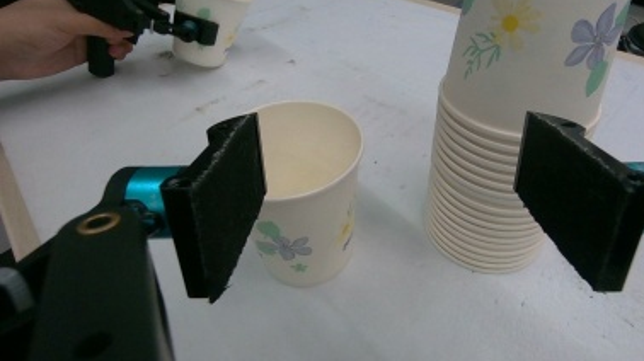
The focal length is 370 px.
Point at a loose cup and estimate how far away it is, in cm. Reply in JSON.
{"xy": [307, 200], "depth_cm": 14.9}
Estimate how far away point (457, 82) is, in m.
0.159
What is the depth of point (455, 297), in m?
0.195
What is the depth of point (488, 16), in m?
0.135
